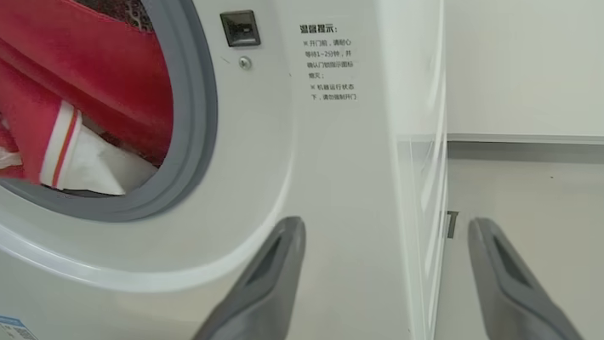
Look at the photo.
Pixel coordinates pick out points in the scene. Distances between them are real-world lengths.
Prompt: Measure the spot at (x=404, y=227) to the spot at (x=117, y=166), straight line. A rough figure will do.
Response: 241 millimeters

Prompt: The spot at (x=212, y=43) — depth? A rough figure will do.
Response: 278 millimeters

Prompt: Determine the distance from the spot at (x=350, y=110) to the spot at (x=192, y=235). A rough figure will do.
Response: 199 millimeters

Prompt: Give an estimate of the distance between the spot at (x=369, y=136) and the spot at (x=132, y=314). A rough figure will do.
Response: 334 millimeters

